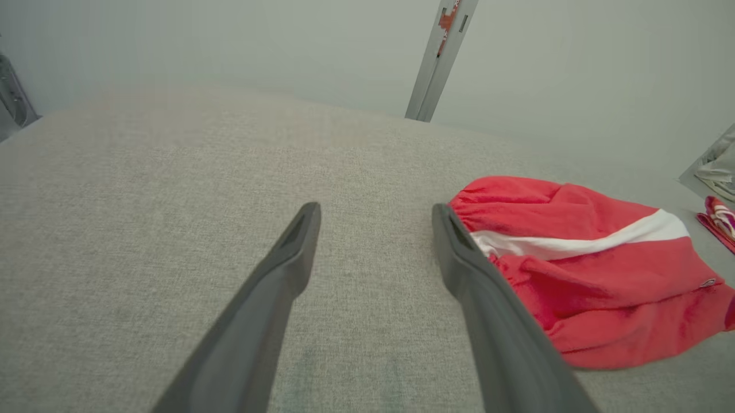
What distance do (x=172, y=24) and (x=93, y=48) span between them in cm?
20.3

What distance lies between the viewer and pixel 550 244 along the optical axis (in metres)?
0.20

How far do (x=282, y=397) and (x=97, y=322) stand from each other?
111 millimetres

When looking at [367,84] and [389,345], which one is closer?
[389,345]

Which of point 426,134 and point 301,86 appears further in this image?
point 301,86

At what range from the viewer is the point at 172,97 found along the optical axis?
0.34m

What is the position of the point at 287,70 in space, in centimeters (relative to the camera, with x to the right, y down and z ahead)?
(-18.7, -30.1, 66.0)

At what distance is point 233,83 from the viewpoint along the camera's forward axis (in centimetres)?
67.2

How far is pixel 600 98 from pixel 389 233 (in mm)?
854

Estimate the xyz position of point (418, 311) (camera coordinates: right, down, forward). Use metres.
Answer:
(0.036, 0.078, 0.191)

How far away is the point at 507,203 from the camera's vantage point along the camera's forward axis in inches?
8.35

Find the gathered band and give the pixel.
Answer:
[479, 214]

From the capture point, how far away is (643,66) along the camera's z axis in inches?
27.08

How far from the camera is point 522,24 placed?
61.9 centimetres

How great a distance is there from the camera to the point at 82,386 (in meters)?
0.13

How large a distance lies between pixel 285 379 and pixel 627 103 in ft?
3.43

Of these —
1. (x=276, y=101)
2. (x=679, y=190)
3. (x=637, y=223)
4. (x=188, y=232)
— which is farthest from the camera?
(x=679, y=190)

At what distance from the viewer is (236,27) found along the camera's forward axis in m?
0.60
